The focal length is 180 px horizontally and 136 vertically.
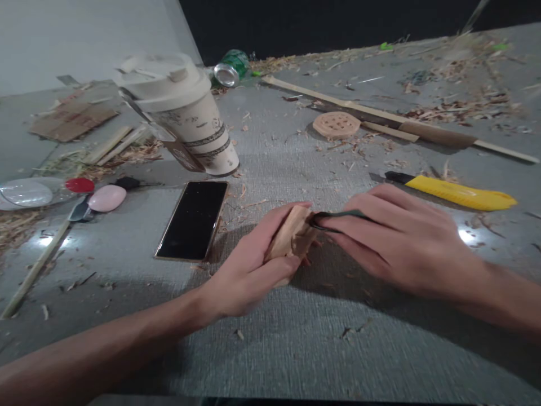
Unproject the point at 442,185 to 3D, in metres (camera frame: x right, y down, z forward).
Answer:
(0.237, -0.032, 0.242)

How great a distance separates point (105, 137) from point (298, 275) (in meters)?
0.567

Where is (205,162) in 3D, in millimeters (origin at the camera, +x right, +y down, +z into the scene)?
(-96, -79, 263)

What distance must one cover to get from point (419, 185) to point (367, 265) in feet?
0.630

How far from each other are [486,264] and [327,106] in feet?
1.383

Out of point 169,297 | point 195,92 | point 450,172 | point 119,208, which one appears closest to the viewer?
point 195,92

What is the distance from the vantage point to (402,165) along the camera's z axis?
0.941 feet

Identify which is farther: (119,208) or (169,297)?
(119,208)

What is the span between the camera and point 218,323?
206mm

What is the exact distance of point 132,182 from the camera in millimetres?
331

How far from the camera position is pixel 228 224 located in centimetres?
26.7

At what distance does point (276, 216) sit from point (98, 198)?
0.318 metres

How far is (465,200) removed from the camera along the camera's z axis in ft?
0.768

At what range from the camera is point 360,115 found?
34.4 cm

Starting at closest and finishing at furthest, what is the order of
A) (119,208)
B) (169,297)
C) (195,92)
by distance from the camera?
(195,92), (169,297), (119,208)

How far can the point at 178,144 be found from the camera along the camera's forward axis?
0.221m

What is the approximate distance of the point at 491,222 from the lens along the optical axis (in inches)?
9.09

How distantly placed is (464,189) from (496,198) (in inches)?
1.54

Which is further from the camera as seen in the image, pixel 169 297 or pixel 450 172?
pixel 450 172

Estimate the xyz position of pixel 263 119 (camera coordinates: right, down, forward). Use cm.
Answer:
(-1.6, -24.2, 39.0)

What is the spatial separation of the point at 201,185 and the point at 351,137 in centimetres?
29.7

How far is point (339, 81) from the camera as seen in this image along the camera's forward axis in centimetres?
43.0
